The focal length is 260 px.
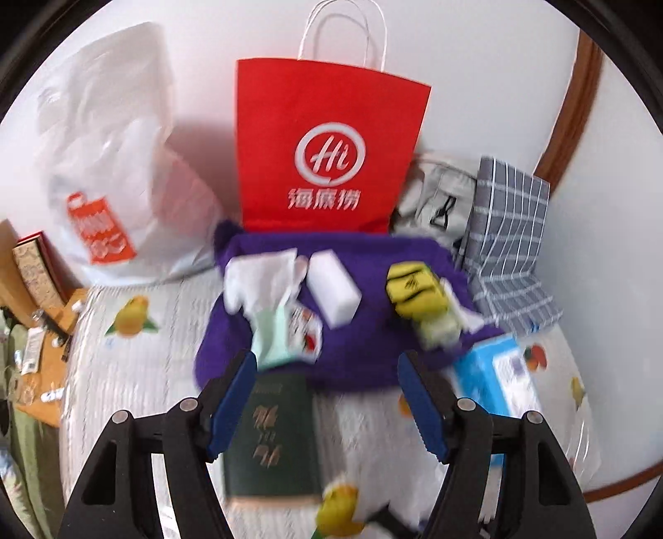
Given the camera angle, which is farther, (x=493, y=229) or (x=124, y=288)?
(x=493, y=229)

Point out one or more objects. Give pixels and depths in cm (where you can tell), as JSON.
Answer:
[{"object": "white plastic bag", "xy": [112, 166]}, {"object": "torn white wipes pack", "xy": [269, 307], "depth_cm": 26.0}, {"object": "dark green book", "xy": [274, 435], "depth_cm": 17.4}, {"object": "red paper bag", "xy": [332, 145], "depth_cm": 27.0}, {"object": "tissue box", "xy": [497, 373], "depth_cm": 23.9}, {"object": "grey bag", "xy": [439, 199], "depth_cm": 37.4}]

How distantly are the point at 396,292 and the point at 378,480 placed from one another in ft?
0.774

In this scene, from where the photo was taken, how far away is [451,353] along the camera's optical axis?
0.913 feet

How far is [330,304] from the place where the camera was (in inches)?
11.70

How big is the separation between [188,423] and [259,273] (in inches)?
7.78

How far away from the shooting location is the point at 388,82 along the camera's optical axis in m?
0.214

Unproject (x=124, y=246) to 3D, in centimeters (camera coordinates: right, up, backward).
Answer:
(-22.6, 4.7, -21.6)

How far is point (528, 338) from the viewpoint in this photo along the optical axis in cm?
35.3

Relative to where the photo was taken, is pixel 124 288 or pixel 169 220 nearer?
pixel 169 220

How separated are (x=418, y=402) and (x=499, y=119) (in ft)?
1.923

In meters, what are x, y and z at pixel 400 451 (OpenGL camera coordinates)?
(0.080, -0.179, -0.230)

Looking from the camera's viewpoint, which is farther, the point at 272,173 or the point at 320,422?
the point at 272,173

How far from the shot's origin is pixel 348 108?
23.5cm

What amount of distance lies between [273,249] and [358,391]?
220mm

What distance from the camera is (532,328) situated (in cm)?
33.7

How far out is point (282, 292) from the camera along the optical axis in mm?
282

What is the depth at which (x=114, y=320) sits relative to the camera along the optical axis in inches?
10.16
